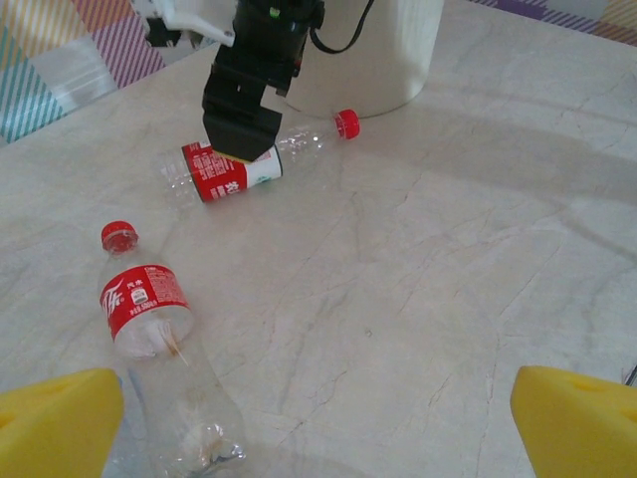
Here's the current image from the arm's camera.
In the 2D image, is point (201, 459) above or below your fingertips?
Below.
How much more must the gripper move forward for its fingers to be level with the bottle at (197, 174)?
Approx. 30.7 centimeters.
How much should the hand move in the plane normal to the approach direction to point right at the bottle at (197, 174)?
Left by 11.4 centimeters, down by 3.9 centimeters.
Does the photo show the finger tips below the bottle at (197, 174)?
Yes.
